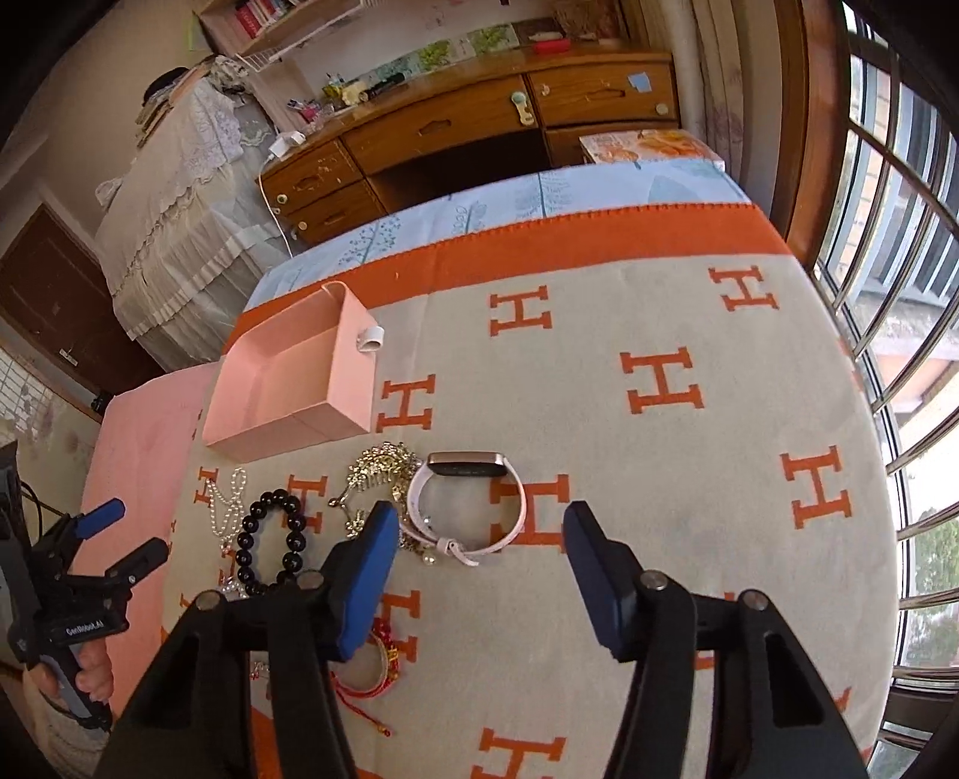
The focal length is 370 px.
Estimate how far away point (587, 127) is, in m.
0.64
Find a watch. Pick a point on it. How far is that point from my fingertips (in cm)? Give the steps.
Where the fingertips would meet: pixel (484, 513), depth ≈ 12.9 cm
Watch: pixel (444, 464), depth ≈ 20.0 cm
Forward = object depth − fingertip depth = 20.0 − 12.9 = 7.1 cm
Right of the fingertips ≈ -2.1 cm
Down from the fingertips ≈ -0.8 cm
Distance = √(forward² + right² + down²) = √(7.1² + (-2.1)² + (-0.8)²) = 7.4 cm
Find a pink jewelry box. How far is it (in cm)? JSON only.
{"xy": [294, 385], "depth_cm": 31.7}
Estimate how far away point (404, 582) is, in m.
0.20
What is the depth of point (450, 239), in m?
0.34
